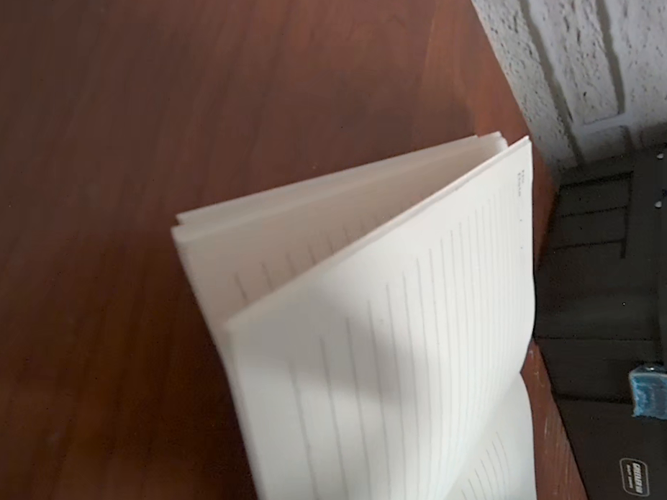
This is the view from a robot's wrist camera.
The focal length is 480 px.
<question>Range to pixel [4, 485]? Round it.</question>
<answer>10cm</answer>
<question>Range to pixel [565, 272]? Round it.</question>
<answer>32cm</answer>
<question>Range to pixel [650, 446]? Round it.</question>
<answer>33cm</answer>
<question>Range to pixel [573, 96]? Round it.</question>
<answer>37cm</answer>
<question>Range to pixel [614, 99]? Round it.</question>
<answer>36cm</answer>
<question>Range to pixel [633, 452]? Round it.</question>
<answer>35cm</answer>
